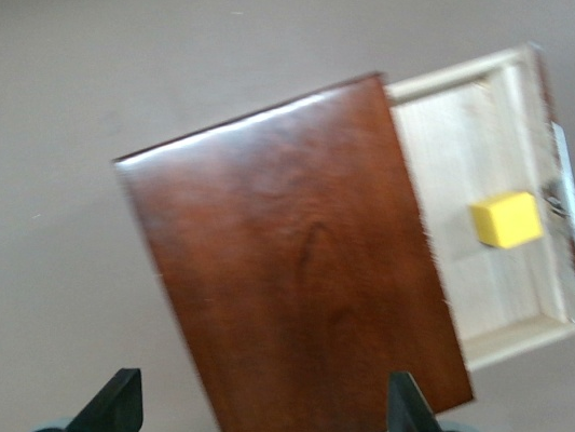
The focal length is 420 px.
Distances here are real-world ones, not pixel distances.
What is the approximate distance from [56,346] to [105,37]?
44.1 cm

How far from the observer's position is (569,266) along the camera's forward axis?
1.476 ft

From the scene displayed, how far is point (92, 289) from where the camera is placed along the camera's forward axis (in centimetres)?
60.0

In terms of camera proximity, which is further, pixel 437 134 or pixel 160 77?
pixel 160 77

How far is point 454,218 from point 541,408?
15.90 inches

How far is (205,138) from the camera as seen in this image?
14.87 inches

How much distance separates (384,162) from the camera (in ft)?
1.268

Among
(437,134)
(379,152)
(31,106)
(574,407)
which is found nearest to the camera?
(379,152)

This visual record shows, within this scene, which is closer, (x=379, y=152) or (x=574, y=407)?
(x=379, y=152)

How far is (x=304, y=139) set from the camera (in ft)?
1.251

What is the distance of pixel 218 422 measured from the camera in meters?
0.410

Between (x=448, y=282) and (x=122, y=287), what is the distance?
444mm

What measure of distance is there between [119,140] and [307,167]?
32.2 cm

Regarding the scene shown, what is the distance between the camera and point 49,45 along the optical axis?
22.01 inches

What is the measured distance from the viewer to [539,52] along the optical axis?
1.928ft

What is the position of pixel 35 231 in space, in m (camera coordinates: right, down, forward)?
(-0.354, 0.022, 0.587)

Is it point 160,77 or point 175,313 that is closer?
point 175,313

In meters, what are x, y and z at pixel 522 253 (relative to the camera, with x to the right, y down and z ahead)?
(0.285, 0.045, 0.499)

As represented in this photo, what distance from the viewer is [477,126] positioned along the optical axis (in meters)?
0.479

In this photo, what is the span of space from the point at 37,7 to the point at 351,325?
56.5 centimetres

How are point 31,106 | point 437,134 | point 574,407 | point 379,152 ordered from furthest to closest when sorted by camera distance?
point 574,407 > point 31,106 > point 437,134 > point 379,152

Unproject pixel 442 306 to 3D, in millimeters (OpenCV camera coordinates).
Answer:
(152, 88, 405)

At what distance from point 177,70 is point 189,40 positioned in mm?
43
